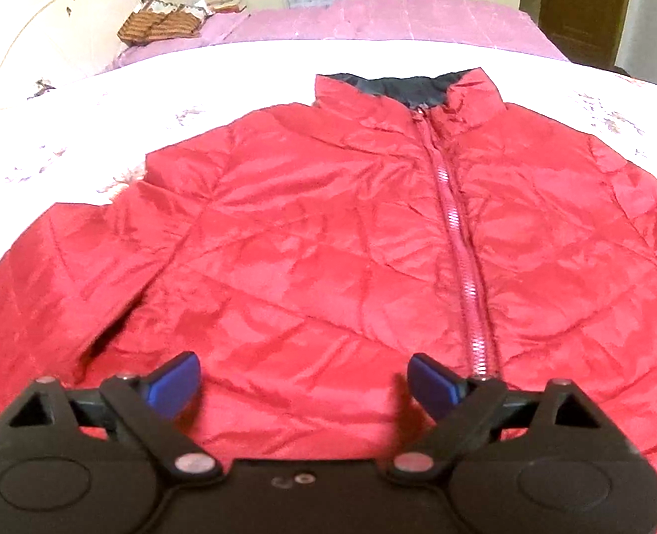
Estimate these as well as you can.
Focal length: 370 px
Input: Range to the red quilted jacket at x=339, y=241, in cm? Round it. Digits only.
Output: 22
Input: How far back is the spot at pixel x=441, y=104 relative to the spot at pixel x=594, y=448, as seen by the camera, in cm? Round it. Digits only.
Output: 27
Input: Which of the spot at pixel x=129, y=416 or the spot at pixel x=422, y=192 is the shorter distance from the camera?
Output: spot at pixel x=129, y=416
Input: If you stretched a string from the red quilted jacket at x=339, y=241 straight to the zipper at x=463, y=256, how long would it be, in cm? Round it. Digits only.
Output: 8
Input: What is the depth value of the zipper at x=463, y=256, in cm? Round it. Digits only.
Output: 21
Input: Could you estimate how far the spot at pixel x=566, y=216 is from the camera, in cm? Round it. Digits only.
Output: 23
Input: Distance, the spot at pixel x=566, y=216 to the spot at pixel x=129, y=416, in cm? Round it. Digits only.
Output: 28
